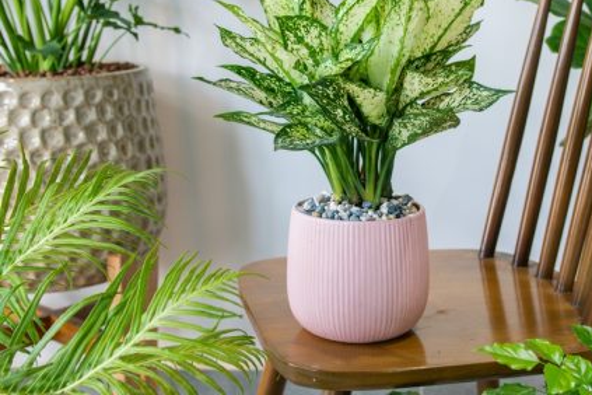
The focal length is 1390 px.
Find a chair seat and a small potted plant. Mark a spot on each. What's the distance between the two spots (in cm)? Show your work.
Chair seat: at (431, 342), depth ≈ 159.9 cm
Small potted plant: at (357, 123), depth ≈ 153.9 cm
Gap in the image plane ≈ 26.5 cm
Depth gap = 159.9 - 153.9 = 6.0 cm
Straight-line distance = sqrt(gap in the image plane^2 + depth gap^2) = sqrt(26.5^2 + 6.0^2) = 27.2 cm
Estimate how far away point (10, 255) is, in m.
1.59
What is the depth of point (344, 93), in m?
1.52
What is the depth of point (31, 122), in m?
2.05
